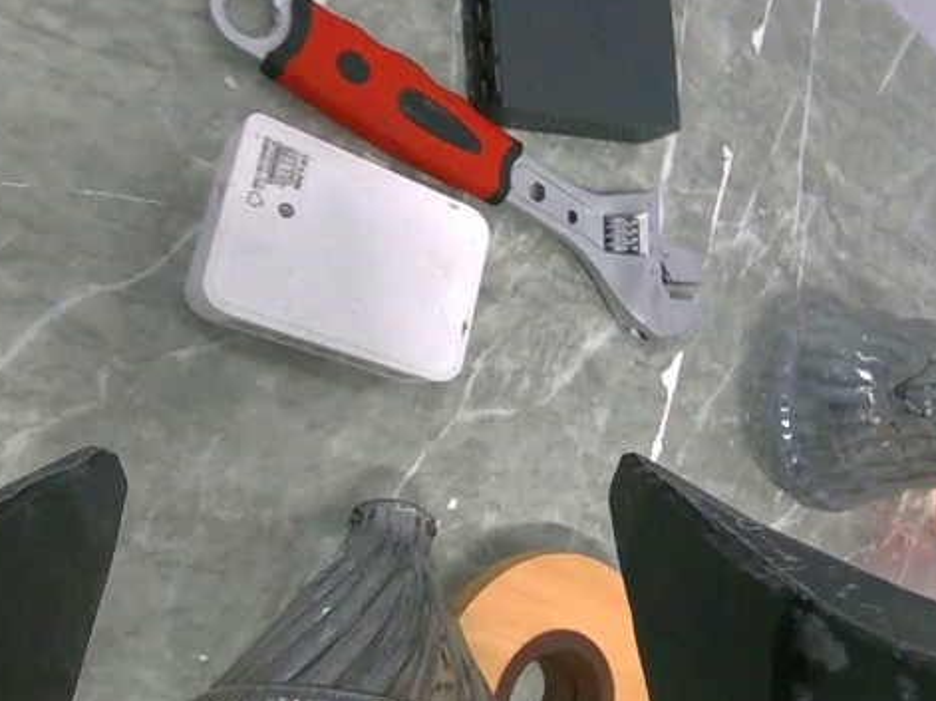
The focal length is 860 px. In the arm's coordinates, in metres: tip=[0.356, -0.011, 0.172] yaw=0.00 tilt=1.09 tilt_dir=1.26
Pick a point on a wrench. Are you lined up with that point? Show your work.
Wrench: pixel (360, 82)
Where the gripper would land if lowered straight down: (135, 466)
Gap right in the picture ≈ 0.069 m
Gap up in the picture ≈ 0.143 m
Picture right, in the arm's axes = (cos(yaw), sin(yaw)) = (cos(0.00), sin(0.00)) = (1.000, 0.000)
Picture up, in the arm's axes = (-sin(yaw), cos(yaw)) = (0.000, 1.000)
Move = gap right × picture right + gap up × picture up = 0.069 × (1.000, 0.000) + 0.143 × (0.000, 1.000) = (0.069, 0.143) m
Target = tip + move = (0.356, -0.011) + (0.069, 0.143) = (0.425, 0.132) m
Distance to move = √(0.069² + 0.143²) = 0.159 m
Lined up (within 0.02 m)? 0.159 ≥ 0.02, so no
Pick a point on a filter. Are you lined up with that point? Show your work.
Filter: pixel (332, 684)
Where the gripper would land if lowered straight down: (135, 466)
Gap right in the picture ≈ 0.035 m
Gap up in the picture ≈ -0.057 m
Picture right, in the arm's axes = (cos(yaw), sin(yaw)) = (cos(0.00), sin(0.00)) = (1.000, 0.000)
Picture up, in the arm's axes = (-sin(yaw), cos(yaw)) = (0.000, 1.000)
Move = gap right × picture right + gap up × picture up = 0.035 × (1.000, 0.000) + (-0.057) × (0.000, 1.000) = (0.035, -0.057) m
Target = tip + move = (0.356, -0.011) + (0.035, -0.057) = (0.391, -0.068) m
Distance to move = √(0.035² + (-0.057)²) = 0.067 m
Lined up (within 0.02 m)? 0.067 ≥ 0.02, so no
